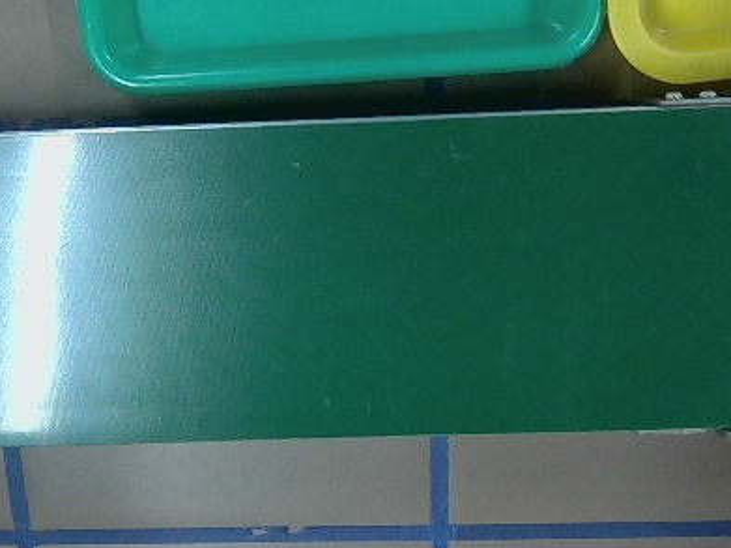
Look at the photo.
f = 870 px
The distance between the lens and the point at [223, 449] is 496 millimetres.
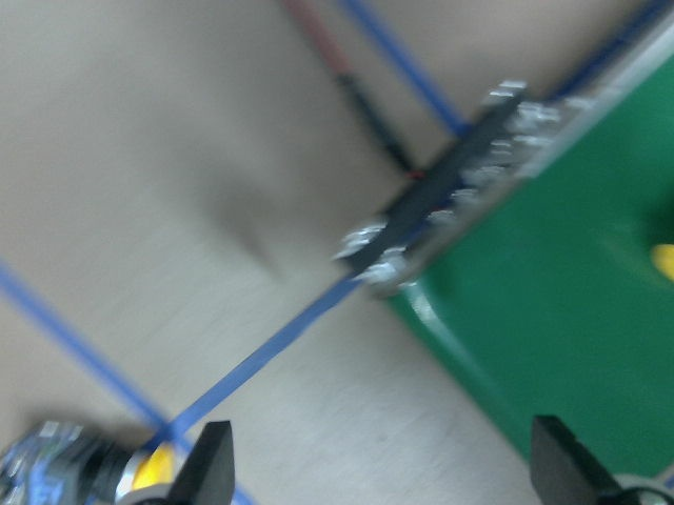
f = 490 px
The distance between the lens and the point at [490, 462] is 300 millimetres.
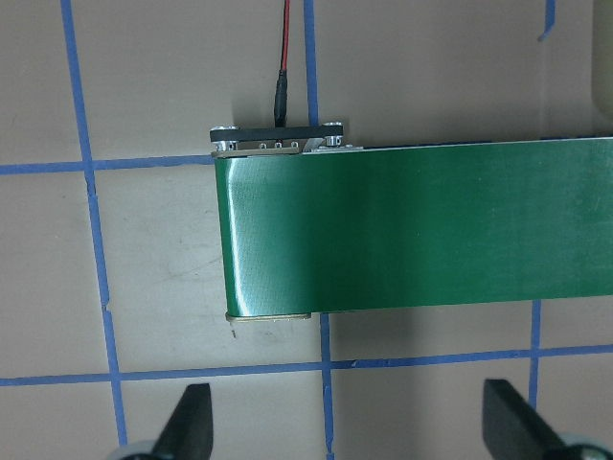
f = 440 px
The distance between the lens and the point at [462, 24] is 448 millimetres.
